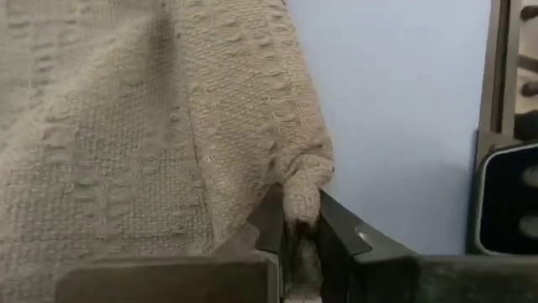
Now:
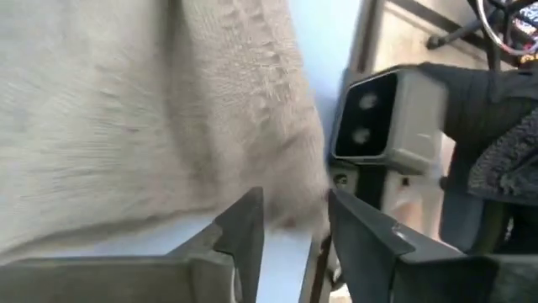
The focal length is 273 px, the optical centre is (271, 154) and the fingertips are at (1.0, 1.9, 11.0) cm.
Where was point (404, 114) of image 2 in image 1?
out of view
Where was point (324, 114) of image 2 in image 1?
[453, 187]
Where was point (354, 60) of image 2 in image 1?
[486, 115]
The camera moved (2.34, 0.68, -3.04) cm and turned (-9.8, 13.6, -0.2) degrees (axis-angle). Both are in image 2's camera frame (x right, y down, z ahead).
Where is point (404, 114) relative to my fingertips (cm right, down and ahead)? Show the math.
In image 1: out of view, so can't triangulate
Depth by eye ~ 11.6 cm
Right of the camera = (x - centre x) * depth / focal length = (404 - 271) * 11.6 / 273 = 5.7 cm
Down from the camera = (y - centre y) * depth / focal length = (114 - 154) * 11.6 / 273 = -1.7 cm
Offset = (right, down, depth) - fingertips = (5.7, -1.7, 11.6) - (1.0, 1.9, 11.0) = (4.7, -3.6, 0.6) cm
Between the fingers? no
